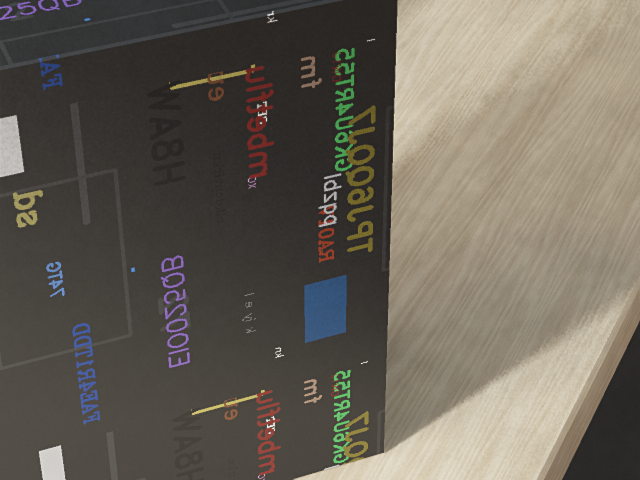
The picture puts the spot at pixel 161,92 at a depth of 0.502 meters.
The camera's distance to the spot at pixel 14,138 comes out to 0.491 meters.
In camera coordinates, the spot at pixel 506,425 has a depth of 0.647 meters.
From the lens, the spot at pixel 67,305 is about 0.535 meters away.
